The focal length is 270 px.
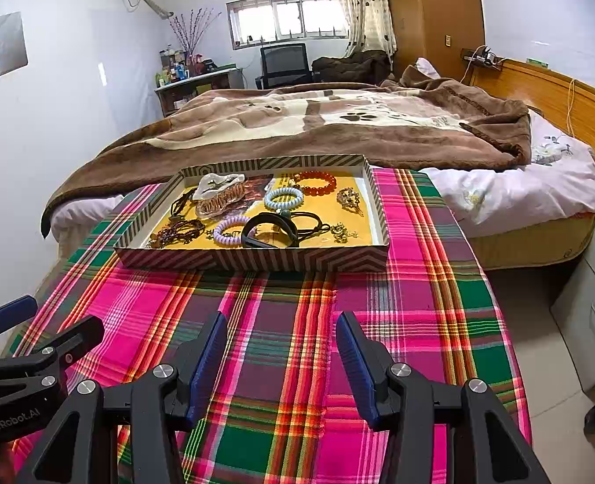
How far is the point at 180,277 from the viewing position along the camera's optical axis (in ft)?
0.937

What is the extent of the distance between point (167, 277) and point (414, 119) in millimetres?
1026

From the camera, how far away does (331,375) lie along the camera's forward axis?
18.8cm

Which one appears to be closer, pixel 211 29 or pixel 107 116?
pixel 107 116

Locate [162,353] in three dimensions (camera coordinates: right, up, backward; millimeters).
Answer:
(-121, -101, -209)

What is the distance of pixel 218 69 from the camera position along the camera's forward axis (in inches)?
83.55

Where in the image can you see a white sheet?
(523, 192)

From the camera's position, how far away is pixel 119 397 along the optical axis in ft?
0.197

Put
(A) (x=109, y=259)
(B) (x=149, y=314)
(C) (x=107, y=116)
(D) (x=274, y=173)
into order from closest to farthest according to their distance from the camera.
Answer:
(B) (x=149, y=314) → (A) (x=109, y=259) → (D) (x=274, y=173) → (C) (x=107, y=116)

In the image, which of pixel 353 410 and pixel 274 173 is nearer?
pixel 353 410

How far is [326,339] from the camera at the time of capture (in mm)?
213

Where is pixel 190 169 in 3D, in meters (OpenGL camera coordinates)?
(-0.195, 0.135, -0.459)

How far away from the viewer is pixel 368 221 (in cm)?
33.1

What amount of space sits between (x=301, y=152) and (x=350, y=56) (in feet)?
6.807

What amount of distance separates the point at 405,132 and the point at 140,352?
86.9 cm

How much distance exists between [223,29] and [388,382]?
9.664ft

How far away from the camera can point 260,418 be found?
164 millimetres

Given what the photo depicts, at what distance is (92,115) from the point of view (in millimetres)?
1261
